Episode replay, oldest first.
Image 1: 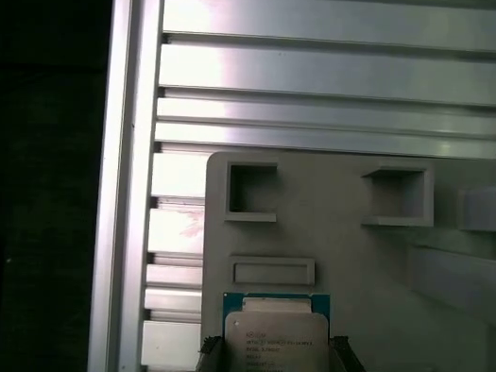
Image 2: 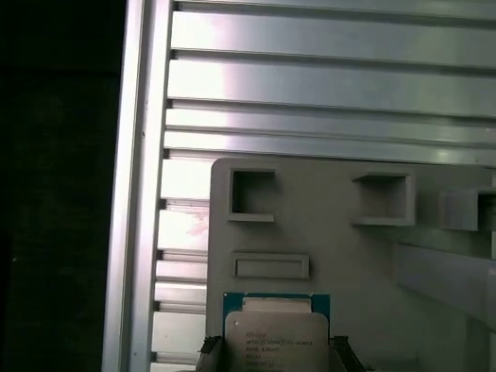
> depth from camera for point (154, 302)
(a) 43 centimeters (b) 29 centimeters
(b)
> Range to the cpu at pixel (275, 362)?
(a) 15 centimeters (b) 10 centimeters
(a)
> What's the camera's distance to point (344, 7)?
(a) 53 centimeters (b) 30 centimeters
(b)
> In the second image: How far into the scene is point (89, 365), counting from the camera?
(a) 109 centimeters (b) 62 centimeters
(a)
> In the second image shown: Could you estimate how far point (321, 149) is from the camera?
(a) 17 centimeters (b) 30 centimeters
(b)
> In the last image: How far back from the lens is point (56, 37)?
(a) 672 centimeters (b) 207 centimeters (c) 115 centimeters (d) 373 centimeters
(c)
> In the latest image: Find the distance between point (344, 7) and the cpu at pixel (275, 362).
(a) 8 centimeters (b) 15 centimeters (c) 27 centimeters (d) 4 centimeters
(c)
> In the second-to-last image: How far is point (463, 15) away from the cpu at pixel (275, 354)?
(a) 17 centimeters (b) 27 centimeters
(b)
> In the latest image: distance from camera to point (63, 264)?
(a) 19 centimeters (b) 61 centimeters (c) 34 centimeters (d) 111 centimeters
(d)
